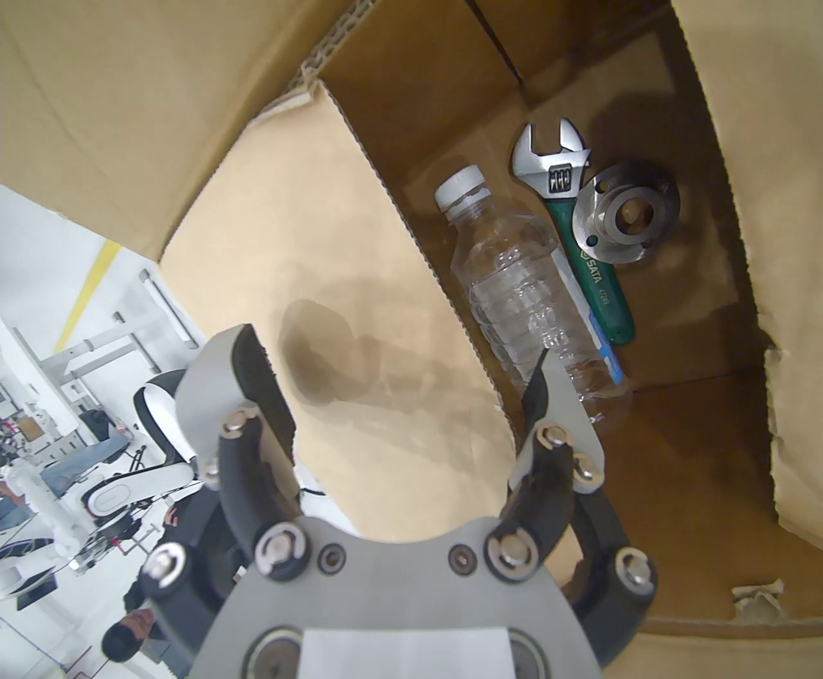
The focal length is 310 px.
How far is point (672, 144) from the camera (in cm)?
14.8
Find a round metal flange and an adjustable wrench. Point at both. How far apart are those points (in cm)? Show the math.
Round metal flange: at (627, 211), depth: about 16.9 cm
Adjustable wrench: at (555, 175), depth: about 17.7 cm
Offset across the image: about 4.4 cm
Depth offset = 17.7 - 16.9 = 0.8 cm
Total distance = sqrt(offset across the image^2 + depth offset^2) = sqrt(4.4^2 + 0.8^2) = 4.5 cm
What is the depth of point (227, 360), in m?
0.10
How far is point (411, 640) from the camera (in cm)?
4.8
